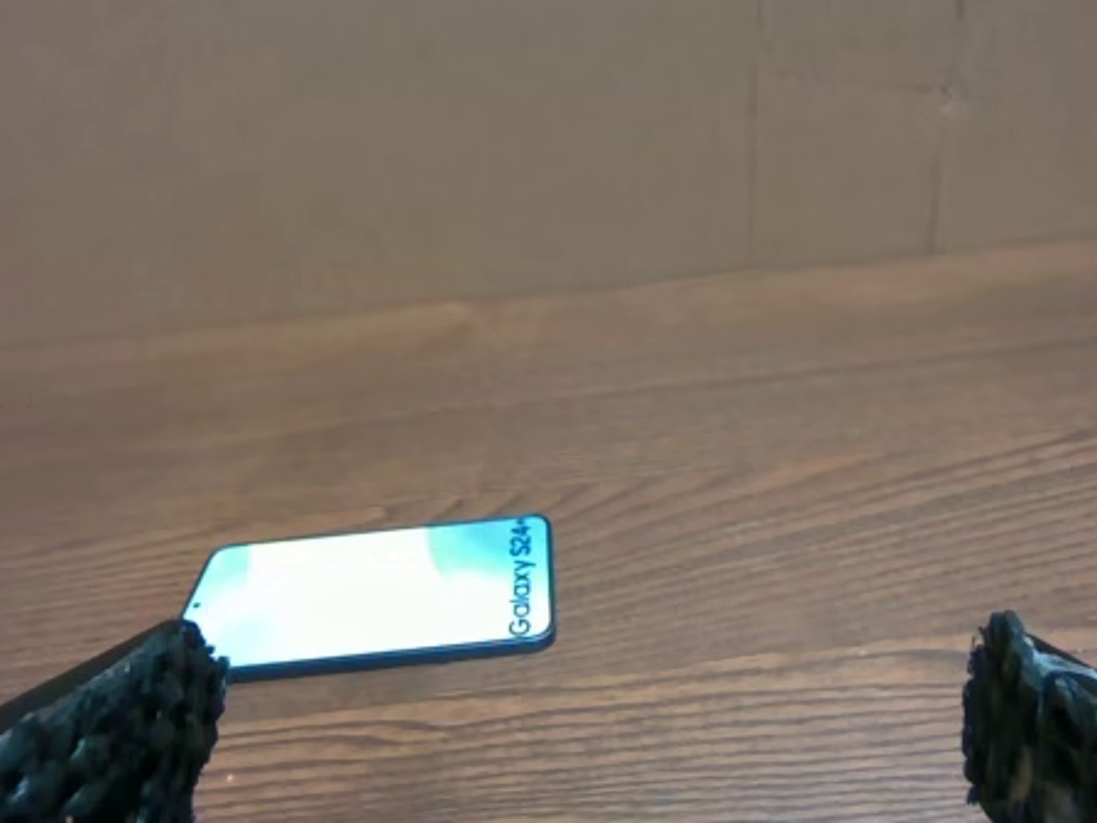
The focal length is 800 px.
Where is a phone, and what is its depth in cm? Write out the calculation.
Position in the image: (390, 598)
Endpoints: (187, 618), (552, 580)
Size in the image = sqrt((552 - 187)^2 + (618 - 580)^2) = 367 px
Physical size ≈ 15.7 cm
Depth = focal length * physical size / size in the image = 800 * 15.7 / 367 = 34.2 cm
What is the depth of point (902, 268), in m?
0.608
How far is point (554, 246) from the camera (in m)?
0.601
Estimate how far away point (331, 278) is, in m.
0.597
